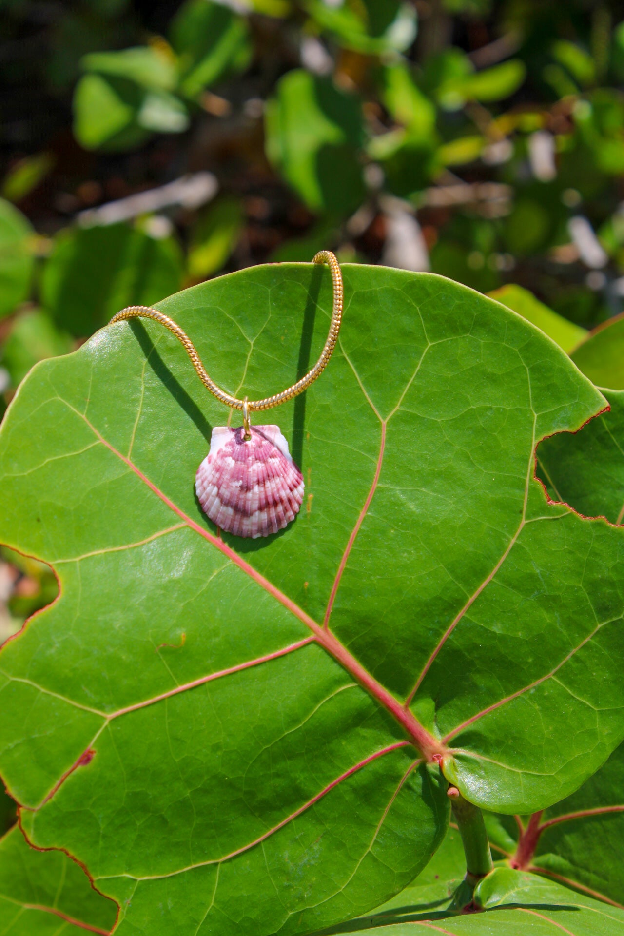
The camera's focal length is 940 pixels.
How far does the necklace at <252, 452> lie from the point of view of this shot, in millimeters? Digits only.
197
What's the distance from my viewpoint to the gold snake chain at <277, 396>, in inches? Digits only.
7.7
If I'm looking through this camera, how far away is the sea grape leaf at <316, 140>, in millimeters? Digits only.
392
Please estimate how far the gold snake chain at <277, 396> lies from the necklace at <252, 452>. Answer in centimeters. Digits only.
1.3
